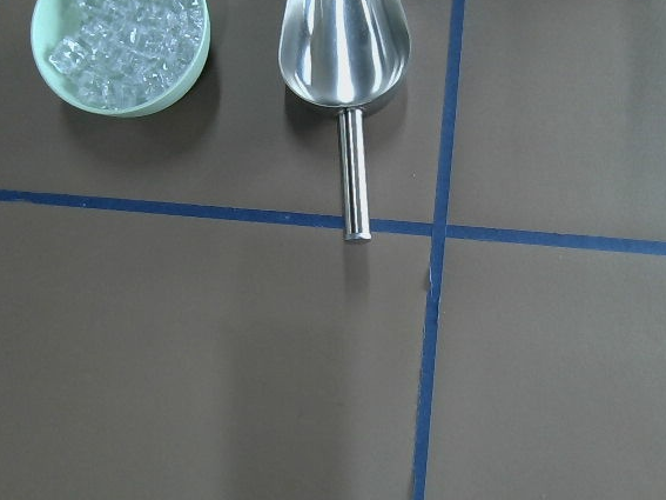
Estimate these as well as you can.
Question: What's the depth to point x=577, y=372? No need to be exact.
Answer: 0.39 m

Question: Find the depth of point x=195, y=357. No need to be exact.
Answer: 0.42 m

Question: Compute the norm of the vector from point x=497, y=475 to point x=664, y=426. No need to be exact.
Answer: 0.12 m

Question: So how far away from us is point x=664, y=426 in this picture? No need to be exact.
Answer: 0.39 m

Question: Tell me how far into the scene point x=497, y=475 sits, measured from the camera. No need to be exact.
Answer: 0.39 m

